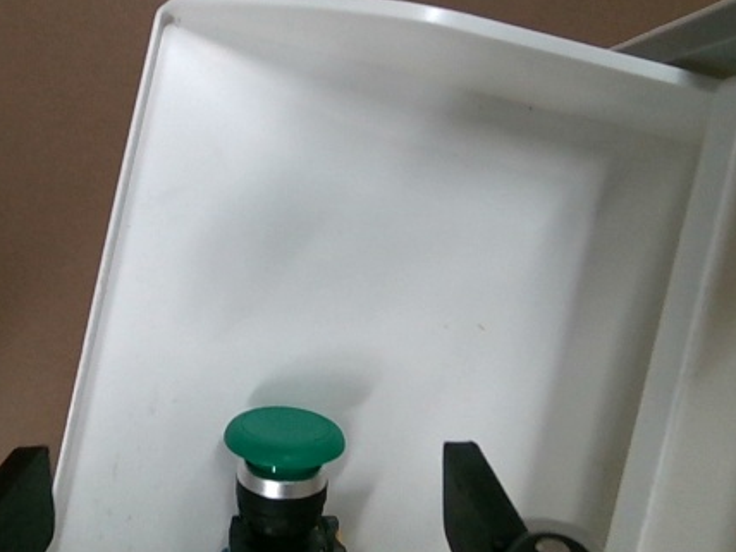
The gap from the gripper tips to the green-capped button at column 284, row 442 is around 39 mm.
